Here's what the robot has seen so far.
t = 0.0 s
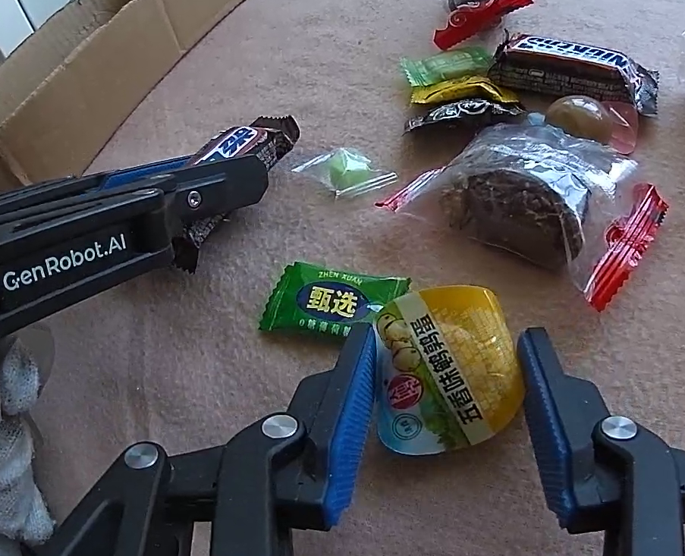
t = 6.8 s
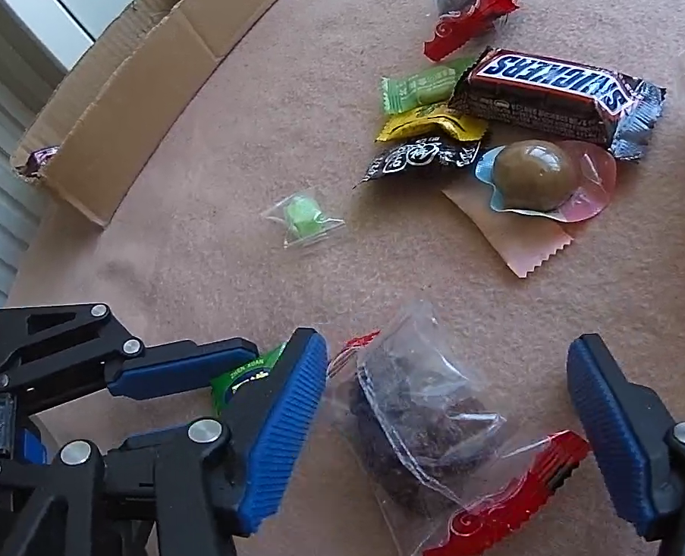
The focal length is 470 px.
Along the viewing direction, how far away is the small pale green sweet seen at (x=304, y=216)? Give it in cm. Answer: 18.1 centimetres
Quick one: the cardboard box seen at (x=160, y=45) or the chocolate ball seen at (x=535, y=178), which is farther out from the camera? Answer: the cardboard box
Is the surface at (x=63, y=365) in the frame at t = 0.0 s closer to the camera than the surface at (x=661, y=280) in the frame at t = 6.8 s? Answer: no
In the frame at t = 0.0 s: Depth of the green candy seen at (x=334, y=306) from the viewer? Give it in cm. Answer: 14.3 centimetres
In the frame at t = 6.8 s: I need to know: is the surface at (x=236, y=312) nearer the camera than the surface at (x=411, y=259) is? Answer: no
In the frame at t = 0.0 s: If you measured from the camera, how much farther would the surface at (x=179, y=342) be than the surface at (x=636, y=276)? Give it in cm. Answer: 3.7 centimetres
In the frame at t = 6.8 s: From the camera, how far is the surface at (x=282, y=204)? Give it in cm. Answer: 20.8 centimetres
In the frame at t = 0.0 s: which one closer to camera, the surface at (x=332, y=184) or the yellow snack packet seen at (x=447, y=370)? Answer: the yellow snack packet seen at (x=447, y=370)
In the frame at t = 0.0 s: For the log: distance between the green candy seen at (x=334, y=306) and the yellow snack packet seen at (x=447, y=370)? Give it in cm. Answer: 4.7 centimetres
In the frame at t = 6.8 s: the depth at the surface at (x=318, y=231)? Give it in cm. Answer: 18.0 centimetres
